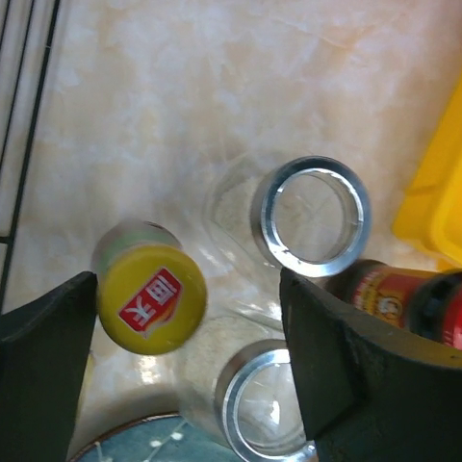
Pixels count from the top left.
<question>Looking across the image horizontally, which side of the yellow tray @ 442,218 are the gripper fingers on?
a. right b. left</question>
<answer>b</answer>
<question>Centring the red-lidded jar @ 442,307 horizontally in the frame: does it need to travel right or left?
a. right b. left</question>
<answer>b</answer>
<question>in the photo, does the yellow tray @ 442,218 have to go down or up to get to the red-lidded jar @ 442,307?
a. down b. up</question>
<answer>a</answer>
<question>If the gripper moves 60mm straight forward, do its fingertips overshoot the position level with the yellow tray @ 442,218?
a. No b. Yes</question>
<answer>a</answer>
